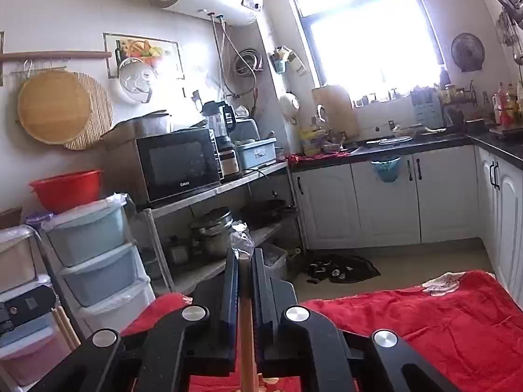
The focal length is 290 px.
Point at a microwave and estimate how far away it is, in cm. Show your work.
Pixel: (157, 167)
Opposite edges: (155, 135), (167, 199)
Size in the image = sqrt((167 - 155)^2 + (199 - 135)^2) = 65 px
Physical size ≈ 26.4 cm
Depth = focal length * physical size / size in the image = 290 * 26.4 / 65 = 117.8 cm
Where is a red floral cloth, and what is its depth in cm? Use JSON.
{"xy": [467, 333], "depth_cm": 29.1}
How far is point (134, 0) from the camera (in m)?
1.48
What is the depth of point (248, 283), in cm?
10.7
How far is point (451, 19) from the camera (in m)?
1.48
